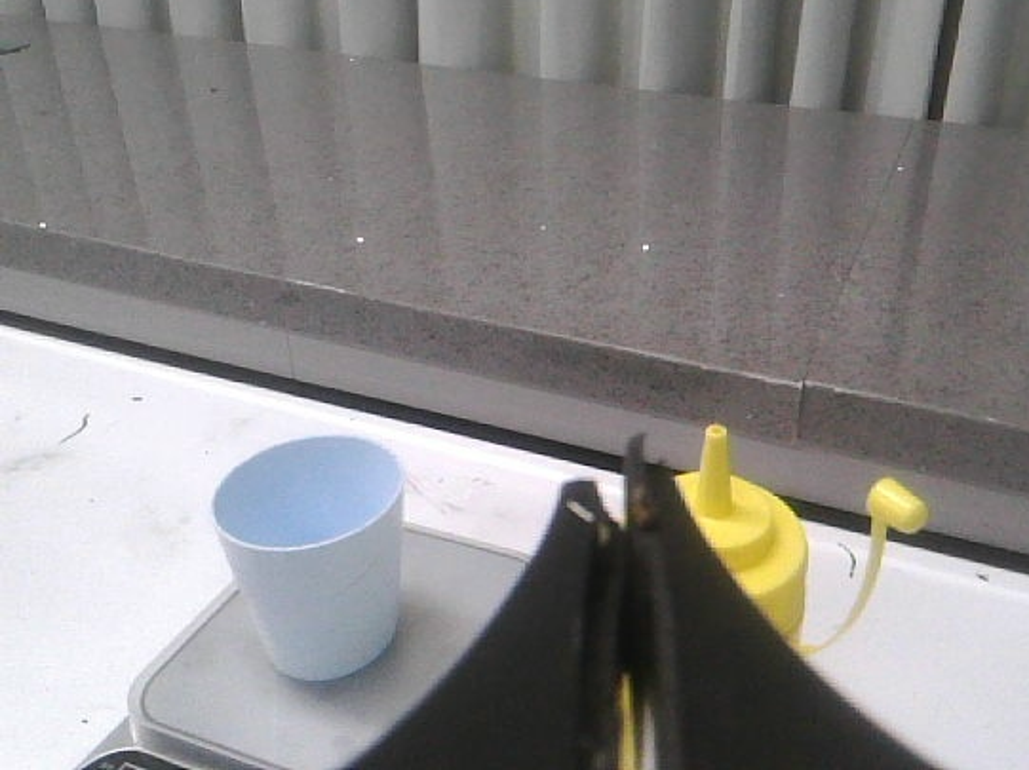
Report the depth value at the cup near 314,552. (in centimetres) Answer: The camera is 35.6 cm from the cup near 314,552.
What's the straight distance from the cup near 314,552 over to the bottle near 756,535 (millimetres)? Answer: roughly 172 mm
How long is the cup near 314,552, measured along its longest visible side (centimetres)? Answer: around 10.1 cm
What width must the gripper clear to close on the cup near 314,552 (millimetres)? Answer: 67 mm wide.
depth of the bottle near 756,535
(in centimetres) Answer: It's roughly 28.6 cm from the lens.
